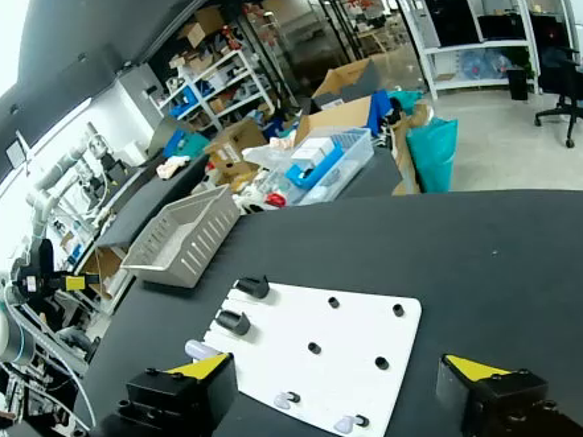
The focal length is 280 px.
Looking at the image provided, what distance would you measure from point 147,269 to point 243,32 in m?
3.35

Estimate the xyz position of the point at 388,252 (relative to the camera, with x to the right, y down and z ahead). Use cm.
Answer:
(12.5, 4.4, 34.4)

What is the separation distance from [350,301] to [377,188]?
0.55m

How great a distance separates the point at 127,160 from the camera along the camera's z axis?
408.8cm

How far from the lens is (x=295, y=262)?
42.6cm

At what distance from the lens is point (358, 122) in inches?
36.53

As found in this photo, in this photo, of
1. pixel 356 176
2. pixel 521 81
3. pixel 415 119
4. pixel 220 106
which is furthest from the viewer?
pixel 220 106

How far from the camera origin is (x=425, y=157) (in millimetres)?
1205

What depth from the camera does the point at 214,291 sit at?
0.48m

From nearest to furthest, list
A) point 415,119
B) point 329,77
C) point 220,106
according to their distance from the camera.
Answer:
point 329,77 → point 415,119 → point 220,106

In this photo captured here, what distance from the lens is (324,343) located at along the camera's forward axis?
283 mm

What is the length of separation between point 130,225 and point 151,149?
9.424ft

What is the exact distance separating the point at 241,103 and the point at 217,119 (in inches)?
27.15

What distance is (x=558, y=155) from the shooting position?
3.761ft

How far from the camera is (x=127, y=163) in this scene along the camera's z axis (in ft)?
13.47

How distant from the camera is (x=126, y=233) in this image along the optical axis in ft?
4.38

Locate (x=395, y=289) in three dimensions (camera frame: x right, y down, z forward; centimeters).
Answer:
(11.9, 8.1, 29.6)

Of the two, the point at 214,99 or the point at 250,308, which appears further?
the point at 214,99

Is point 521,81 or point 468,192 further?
point 521,81

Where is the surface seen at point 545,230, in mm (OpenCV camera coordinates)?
(302, 2, 233)

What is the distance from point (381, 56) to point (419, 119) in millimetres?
2720

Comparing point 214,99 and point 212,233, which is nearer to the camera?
point 212,233

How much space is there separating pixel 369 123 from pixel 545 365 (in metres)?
0.90
